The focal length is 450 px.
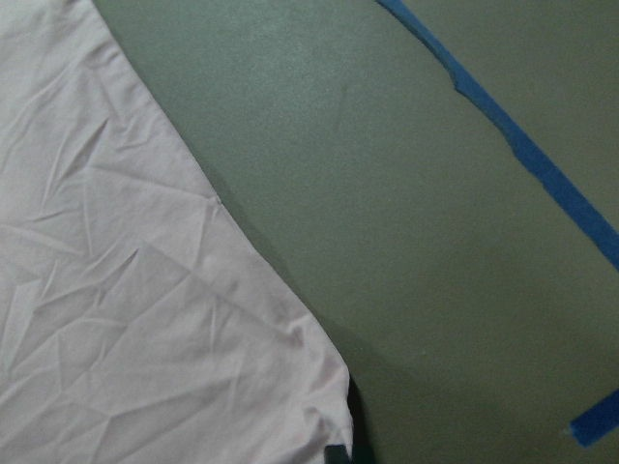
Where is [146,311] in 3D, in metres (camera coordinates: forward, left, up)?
(0.211, 0.077, -0.038)

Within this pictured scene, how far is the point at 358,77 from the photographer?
0.22 m

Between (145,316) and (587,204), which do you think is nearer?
(587,204)

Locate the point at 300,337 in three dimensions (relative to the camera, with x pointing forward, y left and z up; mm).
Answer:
(195, 5, -47)

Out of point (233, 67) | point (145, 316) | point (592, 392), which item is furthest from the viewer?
point (233, 67)

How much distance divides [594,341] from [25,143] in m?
0.29

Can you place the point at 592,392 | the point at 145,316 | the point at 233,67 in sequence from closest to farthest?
the point at 592,392 < the point at 145,316 < the point at 233,67

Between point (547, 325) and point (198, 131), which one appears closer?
point (547, 325)

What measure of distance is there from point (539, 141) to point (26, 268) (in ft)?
0.83

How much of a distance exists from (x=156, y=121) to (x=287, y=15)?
88 millimetres

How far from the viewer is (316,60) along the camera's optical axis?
0.736ft

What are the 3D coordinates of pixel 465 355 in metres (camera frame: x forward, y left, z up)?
(0.182, -0.063, -0.051)

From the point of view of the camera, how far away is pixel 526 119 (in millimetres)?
199

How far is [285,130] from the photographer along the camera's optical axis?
21.9 cm

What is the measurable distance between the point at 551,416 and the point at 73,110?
27.1cm

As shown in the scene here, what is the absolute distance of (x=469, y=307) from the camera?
186mm

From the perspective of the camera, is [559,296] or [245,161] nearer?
[559,296]

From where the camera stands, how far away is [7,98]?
0.25 m

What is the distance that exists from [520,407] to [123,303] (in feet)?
0.59

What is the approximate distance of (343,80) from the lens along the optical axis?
0.22 metres

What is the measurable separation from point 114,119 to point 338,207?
0.13 metres

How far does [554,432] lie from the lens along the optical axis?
0.17 meters

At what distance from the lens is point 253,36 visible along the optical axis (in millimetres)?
234
